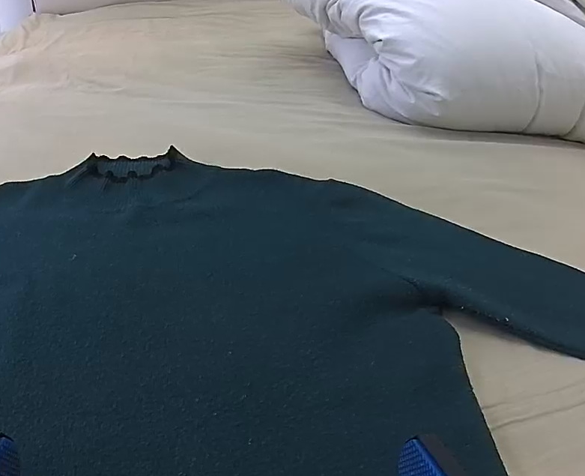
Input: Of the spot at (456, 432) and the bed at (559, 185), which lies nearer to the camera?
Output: The spot at (456, 432)
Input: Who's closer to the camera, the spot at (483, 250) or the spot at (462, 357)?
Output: The spot at (462, 357)
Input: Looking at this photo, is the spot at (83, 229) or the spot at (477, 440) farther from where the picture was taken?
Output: The spot at (83, 229)
